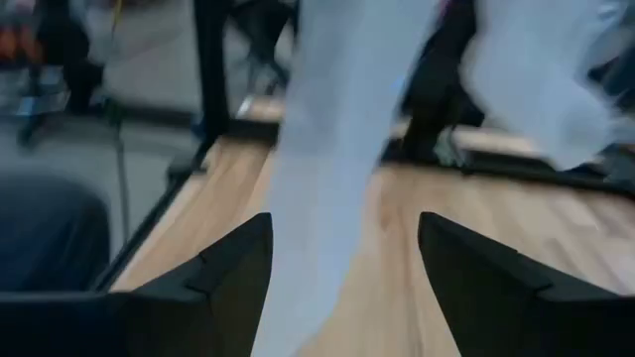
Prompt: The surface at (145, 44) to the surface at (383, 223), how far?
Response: About 3446 millimeters

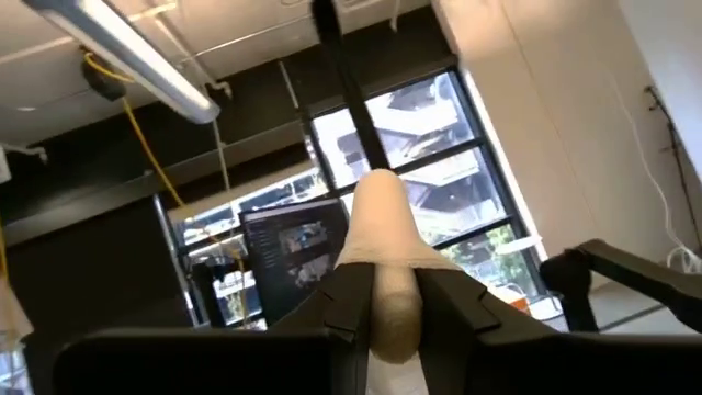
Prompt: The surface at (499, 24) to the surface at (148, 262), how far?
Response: About 3875 millimeters

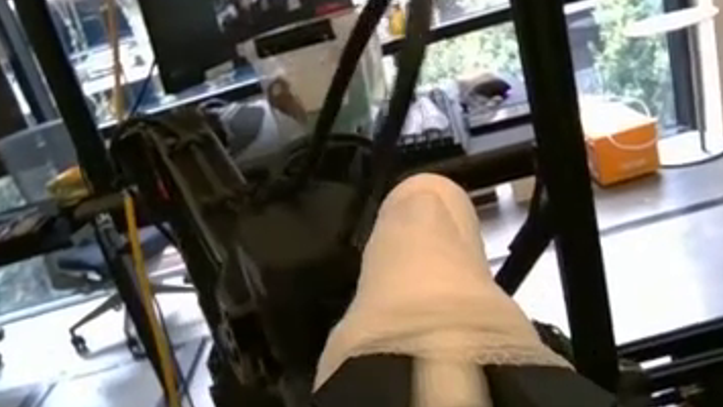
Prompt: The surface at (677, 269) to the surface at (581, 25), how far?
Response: About 1497 millimeters

